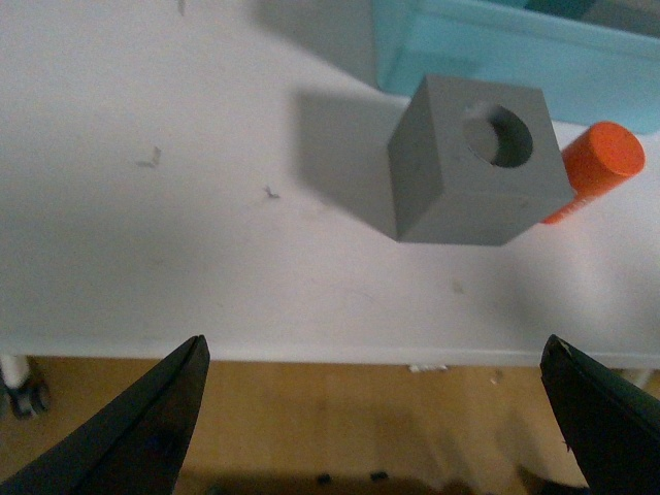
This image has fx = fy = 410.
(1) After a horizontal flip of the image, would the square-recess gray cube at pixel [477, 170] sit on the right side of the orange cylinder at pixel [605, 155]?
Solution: yes
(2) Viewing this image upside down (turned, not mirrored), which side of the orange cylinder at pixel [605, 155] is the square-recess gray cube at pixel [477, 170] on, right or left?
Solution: right
